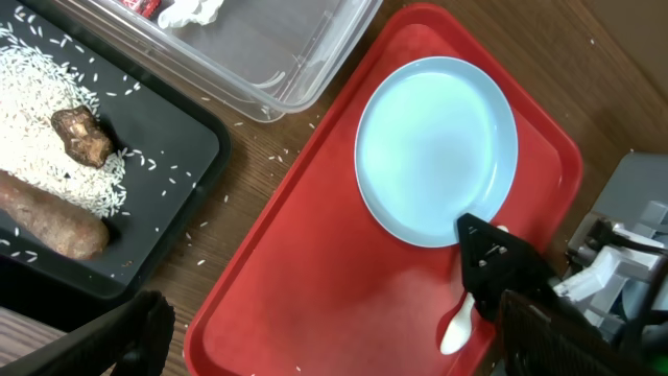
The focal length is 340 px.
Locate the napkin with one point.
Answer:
[193,10]

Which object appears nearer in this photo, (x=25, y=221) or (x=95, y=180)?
(x=25, y=221)

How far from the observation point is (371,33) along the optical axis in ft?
1.045

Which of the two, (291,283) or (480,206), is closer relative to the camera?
(291,283)

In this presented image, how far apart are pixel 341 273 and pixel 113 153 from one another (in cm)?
22.5

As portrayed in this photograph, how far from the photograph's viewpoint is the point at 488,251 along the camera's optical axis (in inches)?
12.02

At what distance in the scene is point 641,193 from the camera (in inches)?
15.48

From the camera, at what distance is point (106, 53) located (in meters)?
0.255

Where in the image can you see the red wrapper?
(141, 5)

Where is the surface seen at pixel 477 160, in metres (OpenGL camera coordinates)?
(0.153, 0.031, -0.363)

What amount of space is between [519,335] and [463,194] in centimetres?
29.5

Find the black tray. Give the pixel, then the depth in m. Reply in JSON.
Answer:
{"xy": [167, 210], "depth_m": 0.282}

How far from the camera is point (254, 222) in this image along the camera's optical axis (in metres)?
0.307

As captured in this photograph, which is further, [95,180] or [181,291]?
[181,291]

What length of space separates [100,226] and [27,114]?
0.317 feet

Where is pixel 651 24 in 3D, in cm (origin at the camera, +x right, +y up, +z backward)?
(39.9, 20.7, -42.4)

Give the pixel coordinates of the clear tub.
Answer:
(262, 52)

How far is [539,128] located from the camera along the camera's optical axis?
38.4cm

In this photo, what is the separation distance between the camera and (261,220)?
0.989 ft

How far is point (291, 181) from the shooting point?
0.308 m

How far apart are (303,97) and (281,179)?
0.376 ft
